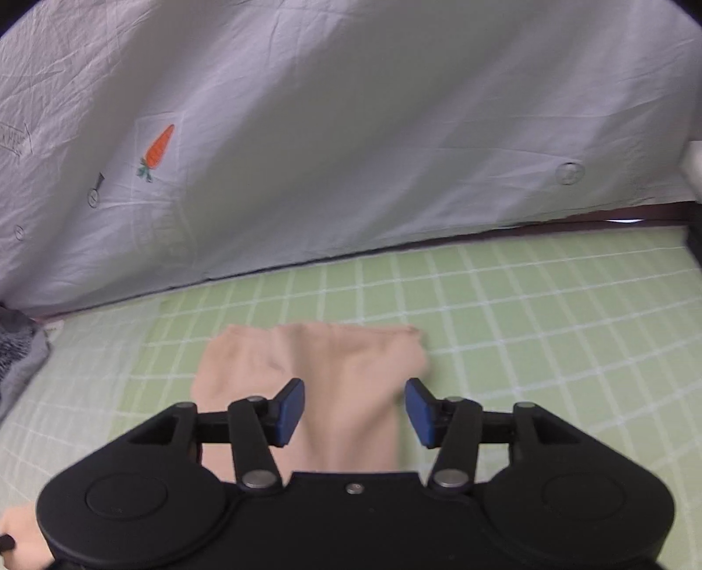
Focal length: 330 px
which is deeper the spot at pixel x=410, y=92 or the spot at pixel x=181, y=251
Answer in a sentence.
In terms of distance to the camera, between the spot at pixel x=410, y=92 and the spot at pixel x=181, y=251 the larger belongs to the spot at pixel x=181, y=251.

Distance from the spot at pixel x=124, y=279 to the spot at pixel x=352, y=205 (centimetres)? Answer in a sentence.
The spot at pixel x=124, y=279 lies at a distance from the spot at pixel x=352, y=205 of about 32.9 centimeters.

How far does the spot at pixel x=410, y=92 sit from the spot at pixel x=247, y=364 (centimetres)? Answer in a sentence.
From the spot at pixel x=247, y=364 to the spot at pixel x=410, y=92 it is 27.8 centimeters.

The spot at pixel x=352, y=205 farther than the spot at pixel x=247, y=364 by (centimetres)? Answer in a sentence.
With the spot at pixel x=247, y=364 set to zero depth, the spot at pixel x=352, y=205 sits at 5.3 centimeters.

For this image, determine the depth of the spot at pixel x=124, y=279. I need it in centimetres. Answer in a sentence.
The camera depth at the spot at pixel x=124, y=279 is 36.9 centimeters.

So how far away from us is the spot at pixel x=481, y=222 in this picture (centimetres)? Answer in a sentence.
From where the picture was taken, the spot at pixel x=481, y=222 is about 32.1 centimeters away.

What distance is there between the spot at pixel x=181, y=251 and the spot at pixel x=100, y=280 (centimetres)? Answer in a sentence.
Between the spot at pixel x=181, y=251 and the spot at pixel x=100, y=280, the distance is 16.7 centimeters.

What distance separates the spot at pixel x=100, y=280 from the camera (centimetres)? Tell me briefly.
The depth of the spot at pixel x=100, y=280 is 36.5 centimeters.

